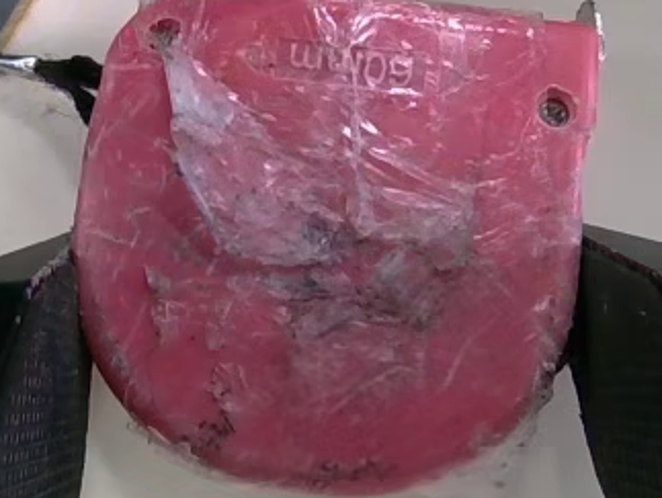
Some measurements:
Q1. The red tape measure at (335, 226) — depth?
A. 15.4 centimetres
B. 8.6 centimetres
A1. B.

Q2. The surface at (99, 398) — depth?
A. 13.0 centimetres
B. 9.2 centimetres
C. 6.5 centimetres
D. 18.5 centimetres
A2. B.

Q3. The surface at (132, 298) — depth?
A. 17.1 centimetres
B. 8.5 centimetres
C. 2.1 centimetres
D. 4.3 centimetres
A3. B.

Q4. The surface at (17, 349) — depth?
A. 3.8 centimetres
B. 2.1 centimetres
C. 6.9 centimetres
D. 12.5 centimetres
A4. C.

Q5. The surface at (132, 275) — depth?
A. 8.5 centimetres
B. 15.4 centimetres
A5. A.

Q6. The surface at (374, 388) — depth?
A. 4.1 centimetres
B. 8.6 centimetres
C. 36.6 centimetres
D. 17.7 centimetres
A6. B.

